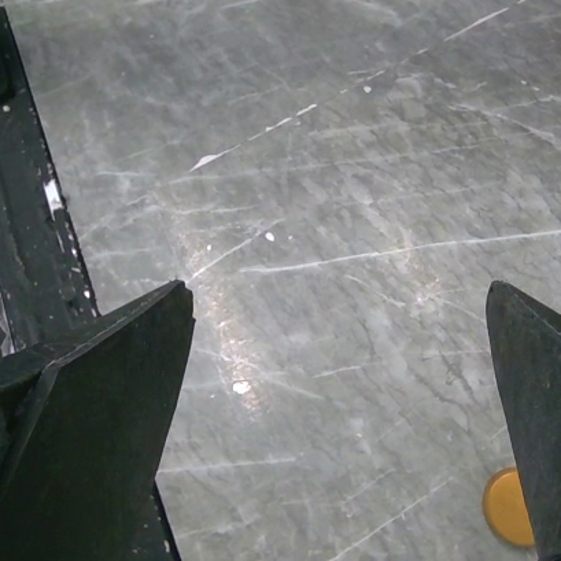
Input: Which side of the image centre has room free of the loose orange cap at (508, 506), left or right?
Output: left
Input: If this photo were flipped top-to-bottom, on which side of centre would the loose orange cap at (508, 506) be: right or left?
Output: right
